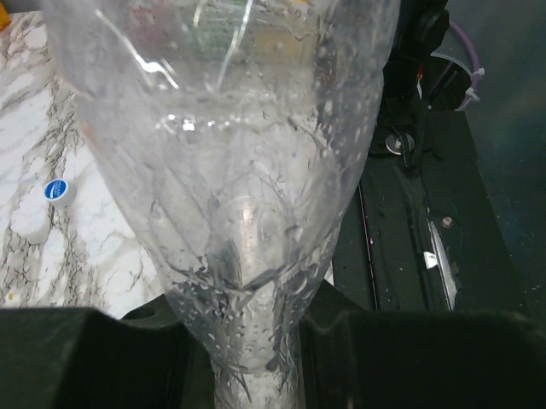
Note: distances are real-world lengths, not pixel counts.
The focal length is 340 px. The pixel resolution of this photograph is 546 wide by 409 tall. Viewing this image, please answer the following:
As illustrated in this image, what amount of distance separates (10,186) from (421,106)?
19.48 inches

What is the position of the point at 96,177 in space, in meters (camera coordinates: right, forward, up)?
(-0.210, 0.390, 0.036)

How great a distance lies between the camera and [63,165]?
1.323 ft

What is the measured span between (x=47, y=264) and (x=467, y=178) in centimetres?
44.5

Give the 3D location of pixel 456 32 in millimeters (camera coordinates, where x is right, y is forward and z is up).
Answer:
(239, 434, 231)

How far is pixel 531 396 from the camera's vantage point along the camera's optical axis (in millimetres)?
29

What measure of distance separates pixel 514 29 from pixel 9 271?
66.8 cm

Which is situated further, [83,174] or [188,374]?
[83,174]

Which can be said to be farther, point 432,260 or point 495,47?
point 495,47

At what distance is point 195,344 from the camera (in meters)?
0.072

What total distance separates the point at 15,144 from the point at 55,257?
0.616ft

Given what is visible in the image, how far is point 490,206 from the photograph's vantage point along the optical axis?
32.4cm

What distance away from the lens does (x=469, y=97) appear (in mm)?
384

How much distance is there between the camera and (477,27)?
441mm

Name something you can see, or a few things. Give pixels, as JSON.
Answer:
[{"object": "wet see-through bottle", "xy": [230, 170]}]

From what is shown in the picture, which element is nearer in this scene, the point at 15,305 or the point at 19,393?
the point at 19,393

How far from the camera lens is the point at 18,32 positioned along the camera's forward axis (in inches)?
21.14

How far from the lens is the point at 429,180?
34.4 cm
